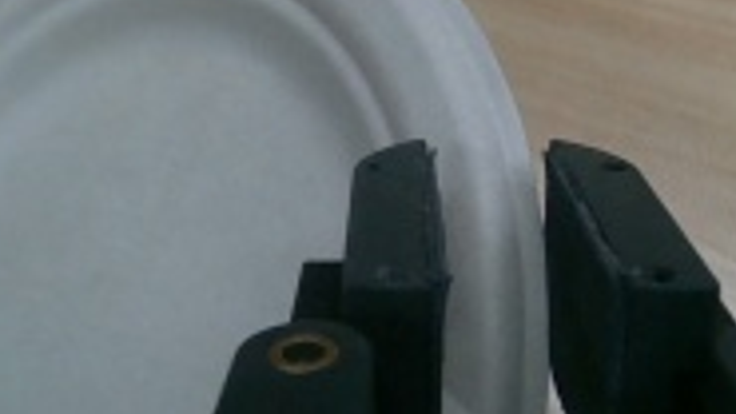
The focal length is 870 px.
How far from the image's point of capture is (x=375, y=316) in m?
0.075

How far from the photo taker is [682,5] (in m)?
0.190

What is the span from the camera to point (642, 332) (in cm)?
7.3

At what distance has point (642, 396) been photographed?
2.95 inches

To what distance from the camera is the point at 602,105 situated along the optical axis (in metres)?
0.185

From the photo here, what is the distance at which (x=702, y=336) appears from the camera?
2.86 inches

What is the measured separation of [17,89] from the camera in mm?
173

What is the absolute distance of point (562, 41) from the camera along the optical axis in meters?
0.191
